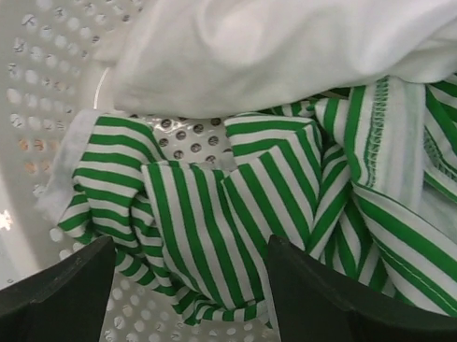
Which side should I shove the striped cloth near 371,175 from, left or right, so it slides out of the frame across the closer side edge?
Left.
Suppose the image were accidentally flipped top-to-bottom. On which side of centre would the striped cloth near 371,175 then be, left or right?
Right.
